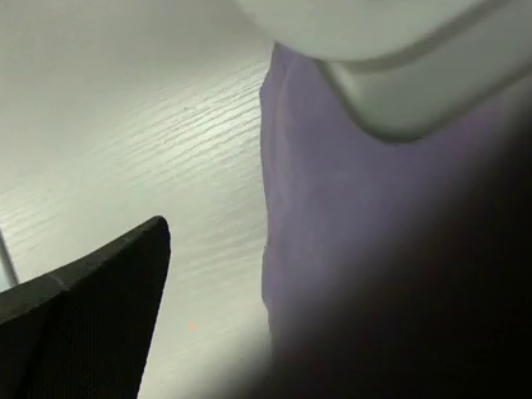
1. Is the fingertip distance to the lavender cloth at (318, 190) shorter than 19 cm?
yes
